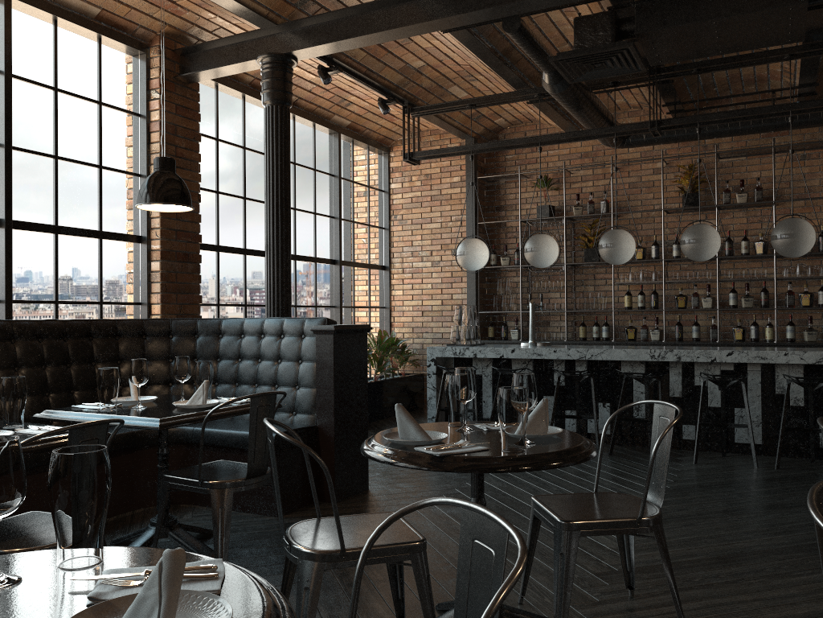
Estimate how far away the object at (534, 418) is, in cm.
266.3
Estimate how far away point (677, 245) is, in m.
8.140
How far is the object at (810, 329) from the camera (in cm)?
754.6
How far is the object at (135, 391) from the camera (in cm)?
384.5
